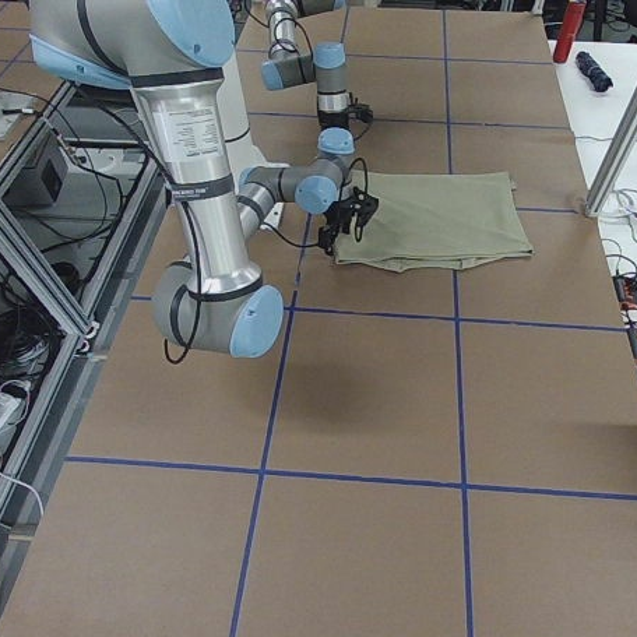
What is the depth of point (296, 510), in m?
0.981
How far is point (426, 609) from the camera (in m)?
0.885
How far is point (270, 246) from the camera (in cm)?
137.0
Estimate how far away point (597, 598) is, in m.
0.893
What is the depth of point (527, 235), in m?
1.397
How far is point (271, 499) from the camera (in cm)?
99.1
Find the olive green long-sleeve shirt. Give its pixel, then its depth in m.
(421, 220), 1.425 m
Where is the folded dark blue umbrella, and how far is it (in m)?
(587, 64), 2.038 m
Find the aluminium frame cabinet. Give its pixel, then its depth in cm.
(25, 277), 180.9 cm
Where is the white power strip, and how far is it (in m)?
(3, 408), 1.861 m
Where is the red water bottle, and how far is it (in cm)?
(573, 20), 199.1 cm
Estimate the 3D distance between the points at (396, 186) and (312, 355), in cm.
59.9
